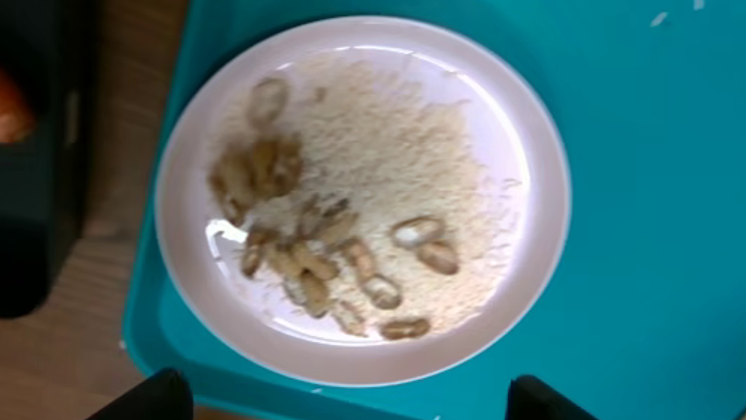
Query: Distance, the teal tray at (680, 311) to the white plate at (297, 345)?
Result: 0.218 meters
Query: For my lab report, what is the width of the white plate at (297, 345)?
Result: 0.185 meters
